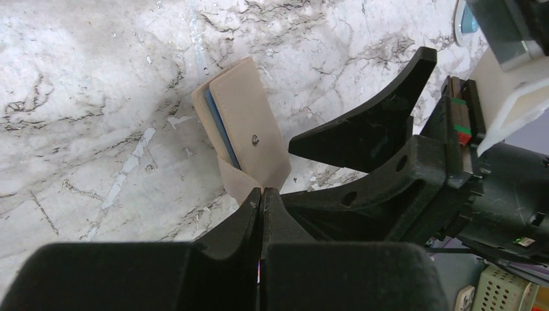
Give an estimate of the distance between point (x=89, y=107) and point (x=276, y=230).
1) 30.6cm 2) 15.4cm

2) 15.4cm

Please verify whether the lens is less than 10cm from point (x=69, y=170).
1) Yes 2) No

2) No

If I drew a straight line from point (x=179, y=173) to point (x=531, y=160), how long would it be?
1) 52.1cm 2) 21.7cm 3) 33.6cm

2) 21.7cm

